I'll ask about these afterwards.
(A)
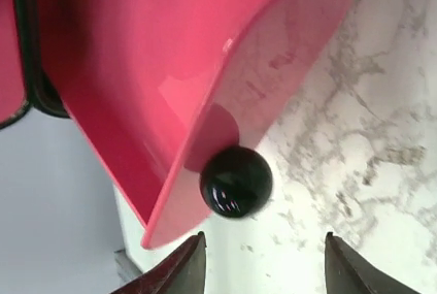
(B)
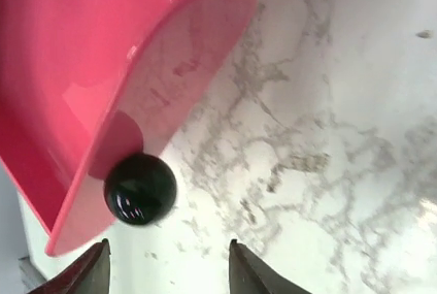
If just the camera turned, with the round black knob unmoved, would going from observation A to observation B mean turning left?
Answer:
no
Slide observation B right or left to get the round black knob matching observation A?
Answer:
right
